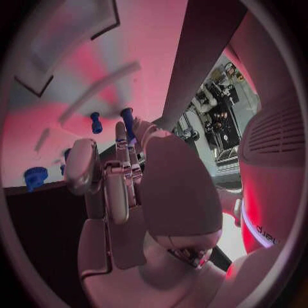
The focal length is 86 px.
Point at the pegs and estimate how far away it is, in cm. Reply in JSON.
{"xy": [96, 121], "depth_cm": 8.9}
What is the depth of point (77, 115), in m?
0.075
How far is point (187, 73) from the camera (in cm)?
12.1
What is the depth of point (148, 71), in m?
0.087
